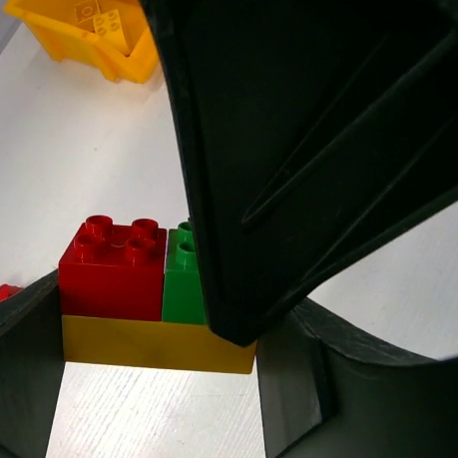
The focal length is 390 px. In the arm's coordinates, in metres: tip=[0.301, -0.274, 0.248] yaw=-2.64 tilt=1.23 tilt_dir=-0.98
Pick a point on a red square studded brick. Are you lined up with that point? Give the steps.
Red square studded brick: at (112, 266)
Spot straight below the gripper: (158, 275)
Gap right in the image ≈ -0.005 m
Gap up in the image ≈ -0.004 m
Image right, in the arm's axes = (cos(yaw), sin(yaw)) = (cos(-2.64), sin(-2.64)) = (-0.877, -0.481)
Image up, in the arm's axes = (-sin(yaw), cos(yaw)) = (0.481, -0.877)
Move = gap right * image right + gap up * image up = -0.005 * (-0.877, -0.481) + (-0.004) * (0.481, -0.877) = (0.002, 0.006) m
Target = tip + move = (0.301, -0.274) + (0.002, 0.006) = (0.303, -0.268) m
Distance to move = sqrt(0.002^2 + 0.006^2) = 0.006 m
Lined up (within 0.02 m)? 0.006 < 0.02, so yes
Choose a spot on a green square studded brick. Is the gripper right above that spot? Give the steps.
Green square studded brick: at (182, 279)
Spot straight below the gripper: (158, 275)
Gap right in the image ≈ 0.016 m
Gap up in the image ≈ -0.008 m
Image right, in the arm's axes = (cos(yaw), sin(yaw)) = (cos(-2.64), sin(-2.64)) = (-0.877, -0.481)
Image up, in the arm's axes = (-sin(yaw), cos(yaw)) = (0.481, -0.877)
Move = gap right * image right + gap up * image up = 0.016 * (-0.877, -0.481) + (-0.008) * (0.481, -0.877) = (-0.018, -0.001) m
Target = tip + move = (0.301, -0.274) + (-0.018, -0.001) = (0.283, -0.275) m
Distance to move = sqrt((-0.018)^2 + (-0.001)^2) = 0.018 m
Lined up (within 0.02 m)? 0.018 < 0.02, so yes
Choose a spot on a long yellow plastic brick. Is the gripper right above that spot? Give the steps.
Long yellow plastic brick: at (158, 343)
Spot straight below the gripper: (158, 275)
Gap right in the image ≈ 0.004 m
Gap up in the image ≈ -0.025 m
Image right, in the arm's axes = (cos(yaw), sin(yaw)) = (cos(-2.64), sin(-2.64)) = (-0.877, -0.481)
Image up, in the arm's axes = (-sin(yaw), cos(yaw)) = (0.481, -0.877)
Move = gap right * image right + gap up * image up = 0.004 * (-0.877, -0.481) + (-0.025) * (0.481, -0.877) = (-0.016, 0.020) m
Target = tip + move = (0.301, -0.274) + (-0.016, 0.020) = (0.285, -0.254) m
Distance to move = sqrt((-0.016)^2 + 0.020^2) = 0.026 m
Lined up (within 0.02 m)? 0.026 >= 0.02, so no
